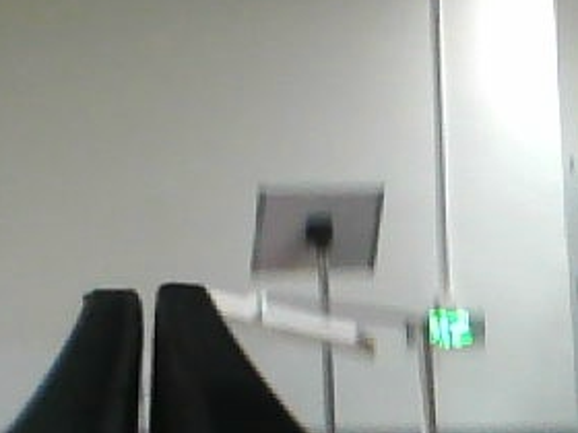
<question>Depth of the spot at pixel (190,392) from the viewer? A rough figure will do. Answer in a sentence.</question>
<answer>In camera coordinates, the spot at pixel (190,392) has a depth of 0.09m.</answer>
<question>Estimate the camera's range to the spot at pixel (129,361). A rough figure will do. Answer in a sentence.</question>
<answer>The spot at pixel (129,361) has a depth from the camera of 0.10m.</answer>
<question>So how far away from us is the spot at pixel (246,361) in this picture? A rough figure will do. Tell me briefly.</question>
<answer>The depth at the spot at pixel (246,361) is 0.10m.</answer>
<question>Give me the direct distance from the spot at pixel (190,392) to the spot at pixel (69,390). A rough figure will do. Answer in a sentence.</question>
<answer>The spot at pixel (69,390) lies at a distance from the spot at pixel (190,392) of about 0.01m.</answer>
